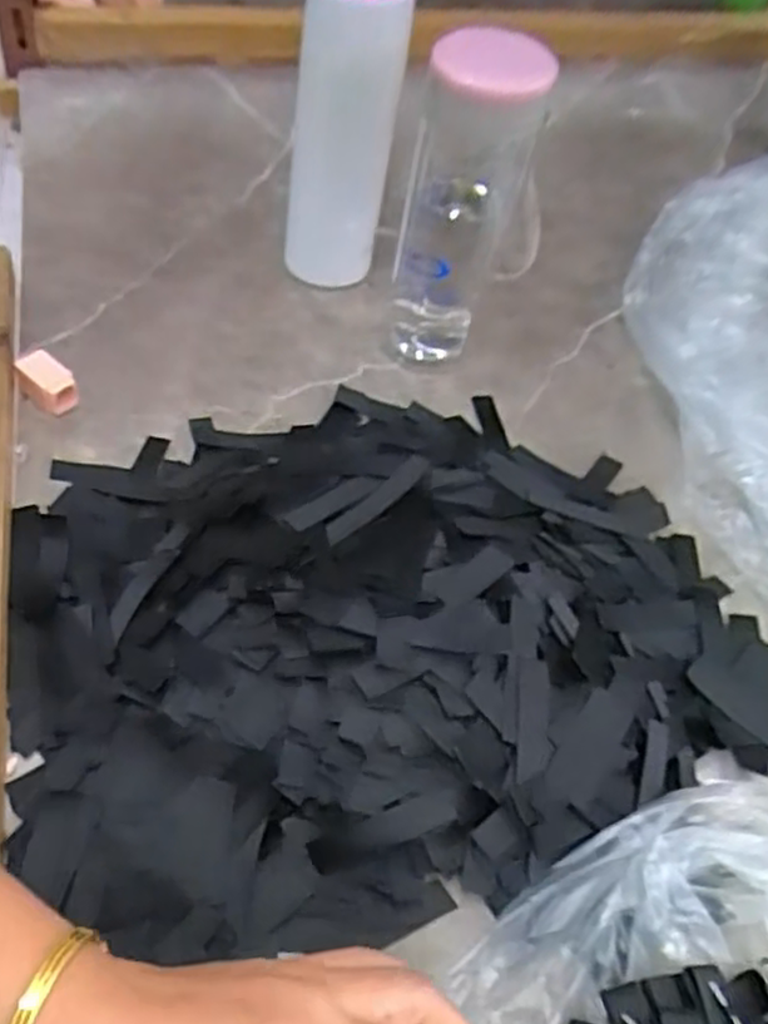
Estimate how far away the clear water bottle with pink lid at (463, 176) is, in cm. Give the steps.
Edge pixels: (499, 26), (441, 364)
Real size ≈ 21.4 cm
Apparent size = √((499 − 441)² + (364 − 26)²) = 343 px
Focal length ≈ 840 px
Distance = focal length × real size / apparent size = 840 × 21.4 / 343 = 52.4 cm
